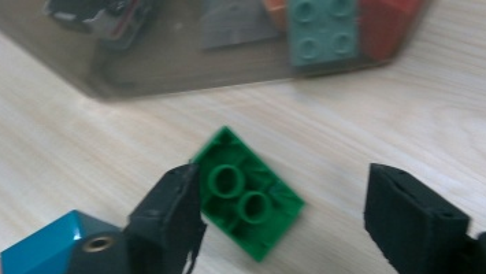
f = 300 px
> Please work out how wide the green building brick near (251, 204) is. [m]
0.032 meters
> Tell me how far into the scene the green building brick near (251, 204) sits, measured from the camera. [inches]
5.0 inches
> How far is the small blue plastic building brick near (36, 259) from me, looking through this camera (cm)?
10.8 centimeters
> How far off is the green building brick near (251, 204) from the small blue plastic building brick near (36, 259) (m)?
0.082 meters
